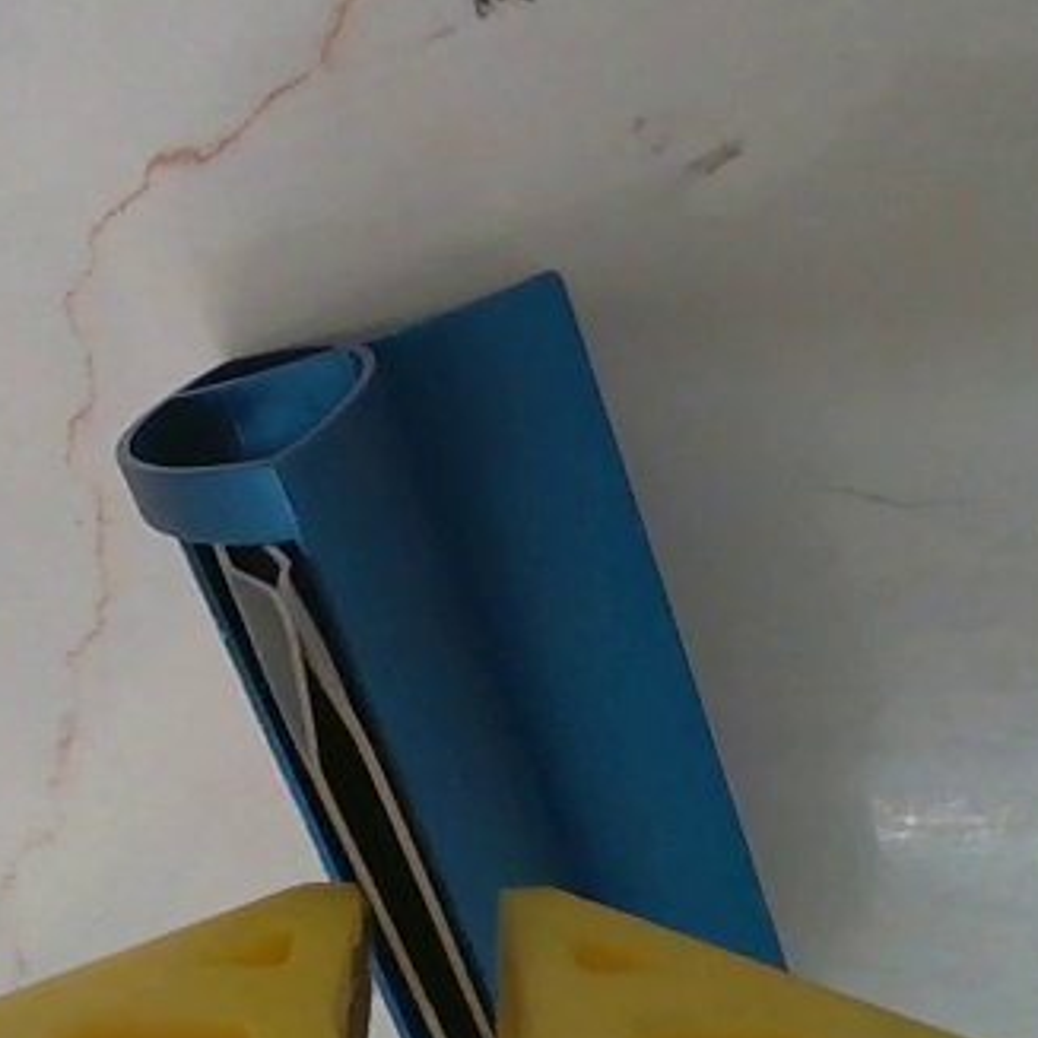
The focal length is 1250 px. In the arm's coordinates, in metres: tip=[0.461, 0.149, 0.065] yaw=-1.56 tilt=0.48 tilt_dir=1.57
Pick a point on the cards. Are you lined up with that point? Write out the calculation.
Cards: pixel (487, 557)
Spot straight below the gripper: (618, 671)
Error right in the picture: about -0.013 m
Error up in the picture: about 0.011 m
Picture right, in the arm's axes = (cos(yaw), sin(yaw)) = (cos(-1.56), sin(-1.56)) = (0.011, -1.000)
Picture up, in the arm's axes = (-sin(yaw), cos(yaw)) = (1.000, 0.011)
Move = error right * picture right + error up * picture up = -0.013 * (0.011, -1.000) + 0.011 * (1.000, 0.011) = (0.011, 0.013) m
Target = tip + move = (0.461, 0.149) + (0.011, 0.013) = (0.472, 0.162) m
Distance to move = sqrt(0.011^2 + 0.013^2) = 0.017 m
Lined up (within 0.02 m)? 0.017 < 0.02, so yes
